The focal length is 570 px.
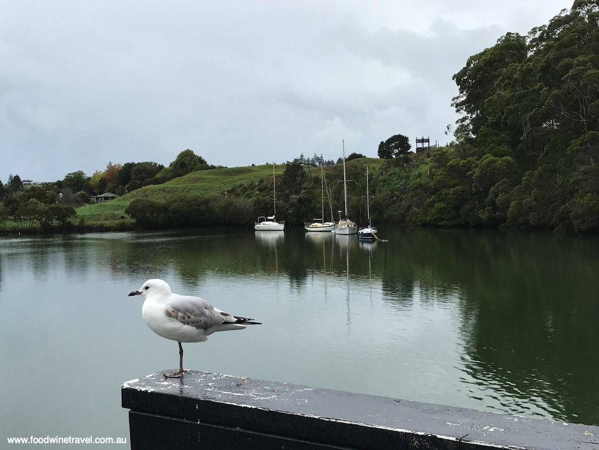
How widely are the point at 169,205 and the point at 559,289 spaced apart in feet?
211

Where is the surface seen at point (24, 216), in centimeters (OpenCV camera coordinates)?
(-3356, -108, 7025)

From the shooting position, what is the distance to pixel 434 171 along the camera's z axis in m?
62.0

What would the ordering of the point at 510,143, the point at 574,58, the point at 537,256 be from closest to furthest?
the point at 537,256 → the point at 574,58 → the point at 510,143

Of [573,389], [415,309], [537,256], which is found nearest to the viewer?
[573,389]

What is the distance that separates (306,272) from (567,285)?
10.8m

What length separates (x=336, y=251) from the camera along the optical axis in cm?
3684

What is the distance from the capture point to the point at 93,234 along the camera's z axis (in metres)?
67.2

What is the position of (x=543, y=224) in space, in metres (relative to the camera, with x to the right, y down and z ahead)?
(20.49, -0.07, 48.31)

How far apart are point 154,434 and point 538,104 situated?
46434 millimetres

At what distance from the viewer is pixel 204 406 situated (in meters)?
2.52

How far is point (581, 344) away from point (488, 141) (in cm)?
4414

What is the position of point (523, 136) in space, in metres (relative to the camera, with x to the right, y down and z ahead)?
(18.24, -7.18, 46.84)

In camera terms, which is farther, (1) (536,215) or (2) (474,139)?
(2) (474,139)

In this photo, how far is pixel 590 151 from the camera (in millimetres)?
37719

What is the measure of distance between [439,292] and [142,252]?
24.0 meters

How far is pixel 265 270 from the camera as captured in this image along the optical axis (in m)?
27.2

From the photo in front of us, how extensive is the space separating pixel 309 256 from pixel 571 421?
25962mm

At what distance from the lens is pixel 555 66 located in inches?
1574

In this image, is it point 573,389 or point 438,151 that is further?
point 438,151

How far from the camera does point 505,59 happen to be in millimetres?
52156

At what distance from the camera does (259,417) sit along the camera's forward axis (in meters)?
2.41
